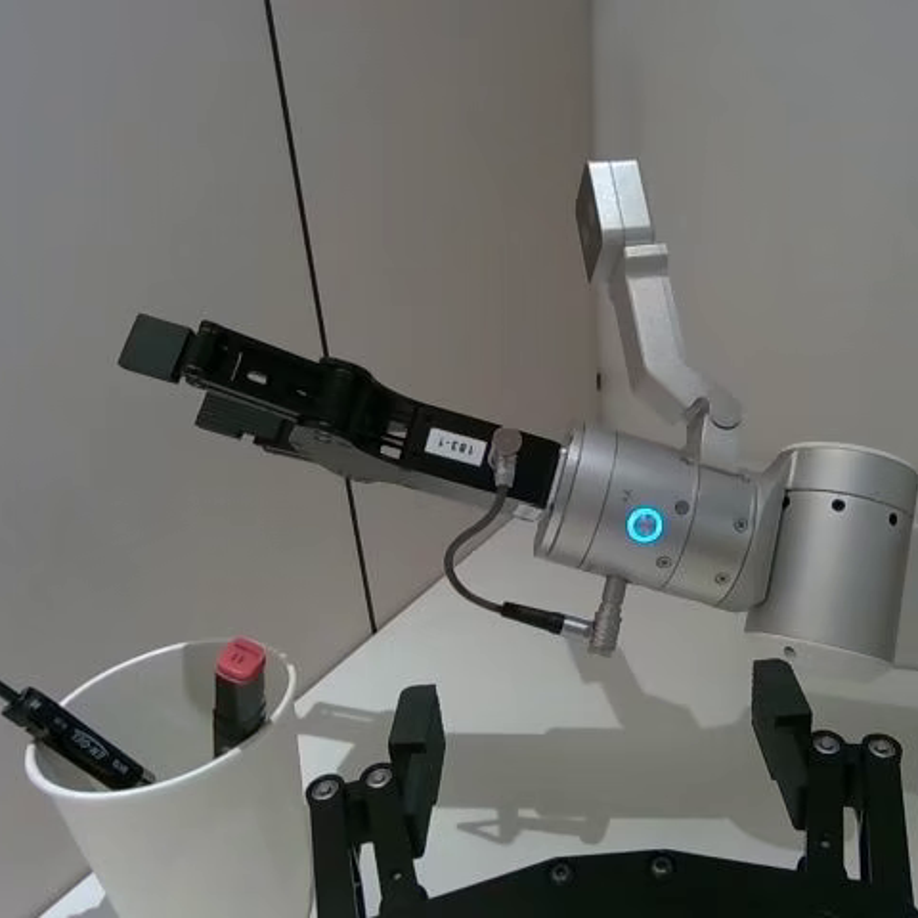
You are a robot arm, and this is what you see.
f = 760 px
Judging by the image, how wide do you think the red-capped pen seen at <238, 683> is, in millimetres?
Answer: 15 millimetres
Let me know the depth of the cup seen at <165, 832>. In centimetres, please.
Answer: 24.2 centimetres
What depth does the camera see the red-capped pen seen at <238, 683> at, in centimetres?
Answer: 23.6 centimetres
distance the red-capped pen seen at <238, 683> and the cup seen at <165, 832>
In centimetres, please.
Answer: 5.7 centimetres
